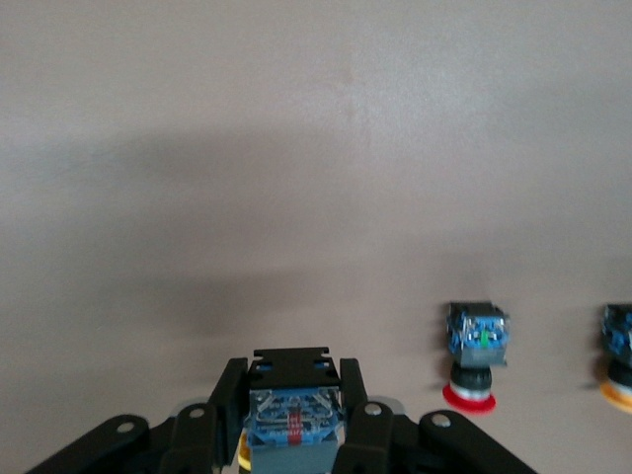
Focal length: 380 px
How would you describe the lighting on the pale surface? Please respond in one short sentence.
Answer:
The lighting is soft and uneven, with diffuse shadows falling across the surface.
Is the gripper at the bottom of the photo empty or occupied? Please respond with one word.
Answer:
Occupied
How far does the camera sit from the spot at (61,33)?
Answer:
Approx. 0.228 m.
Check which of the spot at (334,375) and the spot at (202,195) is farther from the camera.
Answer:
The spot at (202,195).
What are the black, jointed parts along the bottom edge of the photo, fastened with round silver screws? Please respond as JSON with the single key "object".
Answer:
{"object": "robotic gripper"}
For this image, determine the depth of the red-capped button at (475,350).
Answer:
Approx. 0.268 m.
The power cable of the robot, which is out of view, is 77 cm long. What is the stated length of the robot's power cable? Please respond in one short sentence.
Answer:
The robot's power cable is 77 cm long.
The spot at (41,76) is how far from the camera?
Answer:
Approx. 0.233 m.
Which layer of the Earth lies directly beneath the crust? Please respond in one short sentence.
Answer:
The mantle lies directly beneath the Earth's crust.
